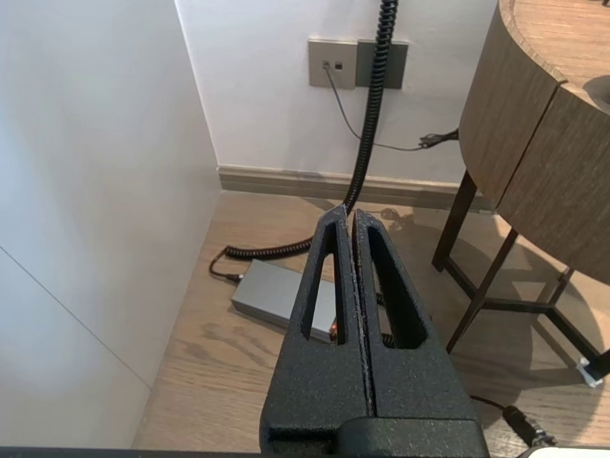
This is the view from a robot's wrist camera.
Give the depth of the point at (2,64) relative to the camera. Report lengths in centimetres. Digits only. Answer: 37.7
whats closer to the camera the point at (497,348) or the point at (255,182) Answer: point at (497,348)
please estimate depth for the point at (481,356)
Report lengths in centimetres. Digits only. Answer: 83.0
